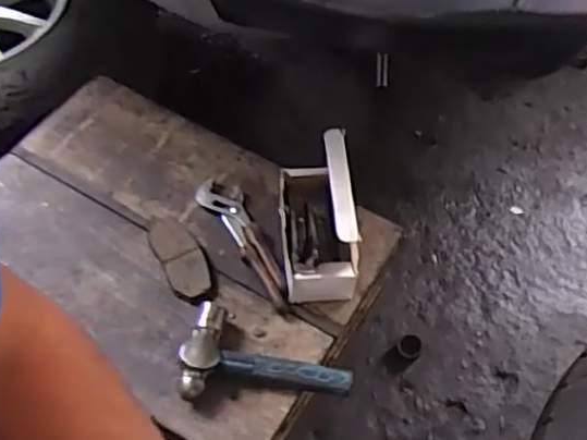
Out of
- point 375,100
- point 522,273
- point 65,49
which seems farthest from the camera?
point 375,100

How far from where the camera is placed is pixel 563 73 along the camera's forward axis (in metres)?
1.624

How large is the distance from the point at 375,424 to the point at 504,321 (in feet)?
1.008

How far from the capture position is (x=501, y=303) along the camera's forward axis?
1306 mm

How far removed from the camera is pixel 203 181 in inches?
40.57

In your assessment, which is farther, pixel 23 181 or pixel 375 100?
pixel 375 100

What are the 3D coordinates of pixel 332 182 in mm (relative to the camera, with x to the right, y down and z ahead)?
(47, -45, 874)

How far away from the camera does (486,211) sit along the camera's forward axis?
4.616ft

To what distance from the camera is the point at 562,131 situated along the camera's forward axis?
1563 mm

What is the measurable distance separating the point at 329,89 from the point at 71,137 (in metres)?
0.637

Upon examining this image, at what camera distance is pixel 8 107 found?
1157mm

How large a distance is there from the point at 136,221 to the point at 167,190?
0.066m

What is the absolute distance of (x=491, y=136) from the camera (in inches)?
59.66

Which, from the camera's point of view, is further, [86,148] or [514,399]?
[514,399]

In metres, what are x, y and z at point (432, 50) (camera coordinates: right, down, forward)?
(0.146, -0.177, 0.764)

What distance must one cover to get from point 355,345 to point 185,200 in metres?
0.415

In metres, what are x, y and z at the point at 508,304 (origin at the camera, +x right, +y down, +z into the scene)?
(0.386, 0.152, 1.306)

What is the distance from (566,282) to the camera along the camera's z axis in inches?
52.83

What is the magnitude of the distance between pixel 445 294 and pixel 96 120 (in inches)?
26.14

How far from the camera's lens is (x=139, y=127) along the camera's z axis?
3.524 ft

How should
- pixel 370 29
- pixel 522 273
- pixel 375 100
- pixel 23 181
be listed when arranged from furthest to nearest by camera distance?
pixel 375 100, pixel 522 273, pixel 23 181, pixel 370 29

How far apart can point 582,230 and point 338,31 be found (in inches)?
33.52

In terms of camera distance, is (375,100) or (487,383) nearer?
(487,383)
